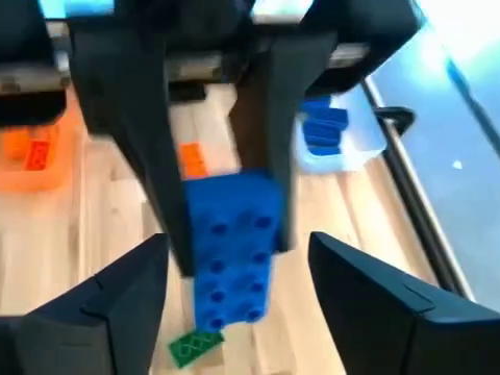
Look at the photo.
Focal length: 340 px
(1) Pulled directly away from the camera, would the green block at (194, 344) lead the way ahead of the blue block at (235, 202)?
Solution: yes
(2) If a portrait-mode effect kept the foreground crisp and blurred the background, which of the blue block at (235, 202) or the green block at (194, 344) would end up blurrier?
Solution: the green block
